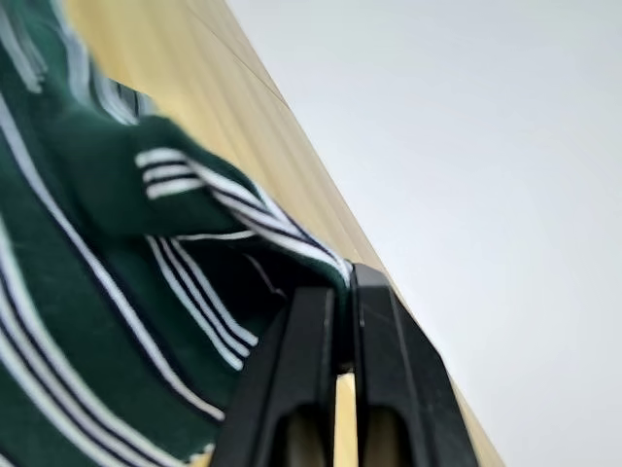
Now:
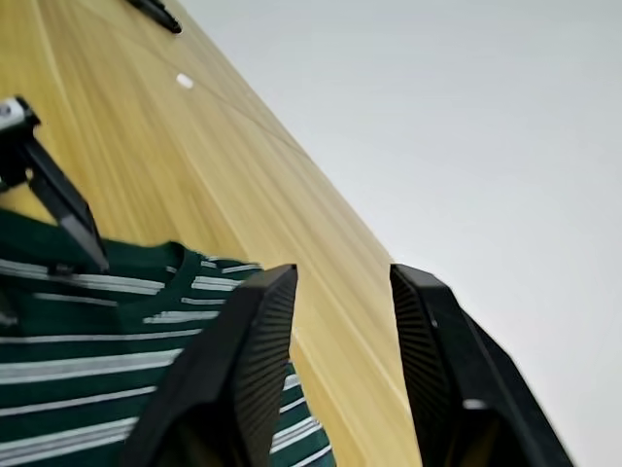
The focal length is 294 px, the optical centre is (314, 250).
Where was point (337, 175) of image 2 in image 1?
[319, 135]
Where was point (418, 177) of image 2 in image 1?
[403, 151]
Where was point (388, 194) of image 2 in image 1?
[369, 164]
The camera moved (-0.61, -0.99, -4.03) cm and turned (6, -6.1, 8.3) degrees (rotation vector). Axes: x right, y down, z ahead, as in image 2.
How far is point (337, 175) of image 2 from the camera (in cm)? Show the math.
Match in image 1: (319, 135)
Lens distortion: small
Without the rotation = (319, 135) rotated by (-6, 6.1, -8.3) degrees = (336, 167)
Parallax in y = 167 − 175 = -8 px, too small to triangulate
Depth by eye ≈ 75.5 cm
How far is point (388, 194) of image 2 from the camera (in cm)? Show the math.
Match in image 1: (369, 164)
Lens distortion: small
Without the rotation = (369, 164) rotated by (-6, 6.1, -8.3) degrees = (389, 186)
Parallax in y = 186 − 194 = -8 px, too small to triangulate
Depth by eye ≈ 70.4 cm
